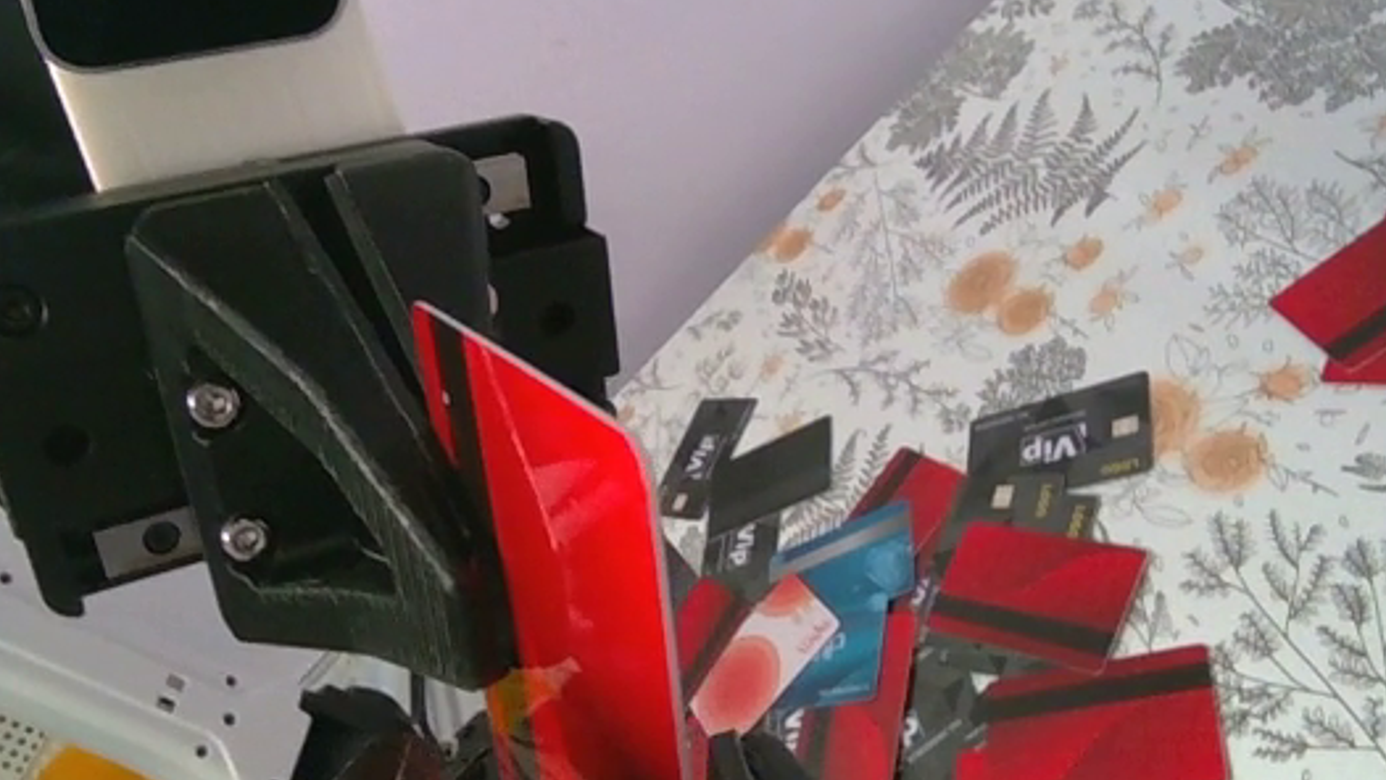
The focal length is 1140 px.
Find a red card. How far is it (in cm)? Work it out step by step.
Position in the image: (1100, 736)
Opposite edges: (986, 747), (1219, 714)
Span in the image = sqrt((1219 - 986)^2 + (747 - 714)^2) = 235 px
True span: about 8.4 cm
Distance = focal length * true span / span in the image = 1140 * 8.4 / 235 = 40.7 cm
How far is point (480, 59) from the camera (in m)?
0.728
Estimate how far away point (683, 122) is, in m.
0.778
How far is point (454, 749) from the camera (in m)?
0.638
